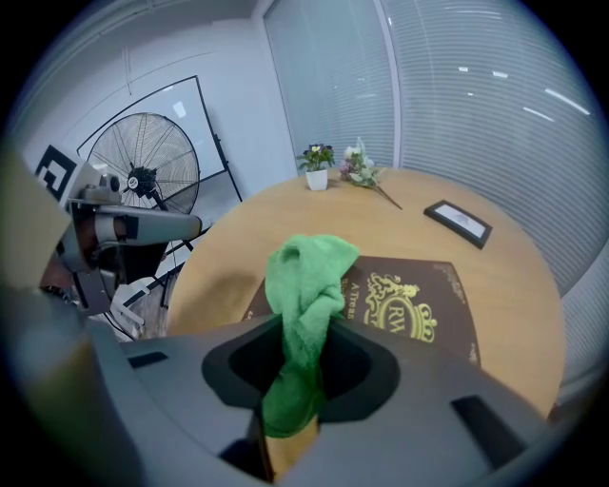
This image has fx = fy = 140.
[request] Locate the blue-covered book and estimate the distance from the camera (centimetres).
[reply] I can't find the blue-covered book in this picture.
[request] Please report the distance between the lens and the green cloth. Answer in centimetres. Reply in plain English.
[reply] Along the camera's viewing axis, the green cloth is 9.9 centimeters out.
